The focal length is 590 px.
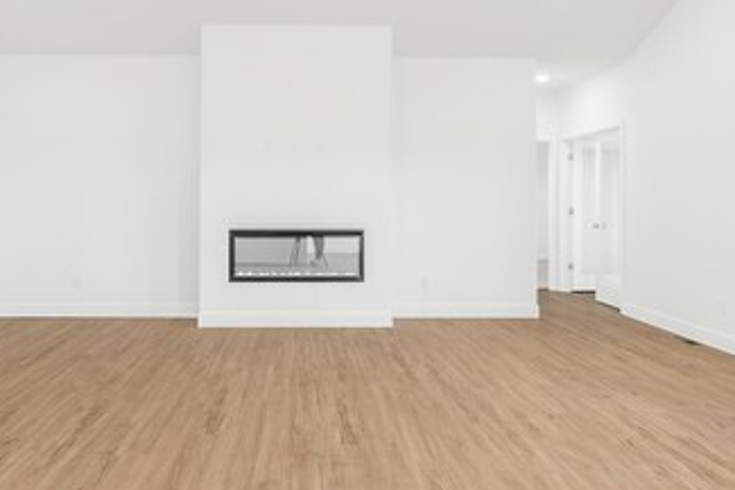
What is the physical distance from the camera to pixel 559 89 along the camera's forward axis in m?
8.08

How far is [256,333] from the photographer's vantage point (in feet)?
18.3

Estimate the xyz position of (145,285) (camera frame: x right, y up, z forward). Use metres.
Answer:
(-2.47, -0.43, 6.28)

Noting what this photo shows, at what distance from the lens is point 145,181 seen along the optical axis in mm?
6236

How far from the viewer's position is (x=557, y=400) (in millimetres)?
3857

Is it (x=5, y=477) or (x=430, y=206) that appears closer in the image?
(x=5, y=477)

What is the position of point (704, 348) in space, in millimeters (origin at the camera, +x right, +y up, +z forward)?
(2746, -836, 5265)

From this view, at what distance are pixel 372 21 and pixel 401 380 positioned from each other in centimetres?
352

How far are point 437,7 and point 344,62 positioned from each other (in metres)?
1.02

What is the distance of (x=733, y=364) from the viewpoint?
188 inches

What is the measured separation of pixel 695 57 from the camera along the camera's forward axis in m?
5.46

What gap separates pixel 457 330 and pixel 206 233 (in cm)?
264

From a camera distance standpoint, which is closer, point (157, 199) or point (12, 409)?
point (12, 409)

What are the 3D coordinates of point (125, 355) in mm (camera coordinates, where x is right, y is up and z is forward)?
(-1972, -881, 4625)

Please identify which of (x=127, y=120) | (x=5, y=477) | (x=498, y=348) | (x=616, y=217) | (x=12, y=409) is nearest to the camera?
(x=5, y=477)

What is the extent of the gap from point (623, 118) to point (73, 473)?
628 cm

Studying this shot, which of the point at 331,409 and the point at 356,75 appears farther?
the point at 356,75

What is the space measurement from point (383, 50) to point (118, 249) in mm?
3540

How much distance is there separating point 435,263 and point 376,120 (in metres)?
1.73

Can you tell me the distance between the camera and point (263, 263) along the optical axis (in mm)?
5779

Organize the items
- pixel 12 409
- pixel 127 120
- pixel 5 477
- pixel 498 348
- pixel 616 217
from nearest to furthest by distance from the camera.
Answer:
pixel 5 477 < pixel 12 409 < pixel 498 348 < pixel 127 120 < pixel 616 217

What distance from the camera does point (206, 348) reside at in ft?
16.1

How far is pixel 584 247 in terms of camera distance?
27.2 ft
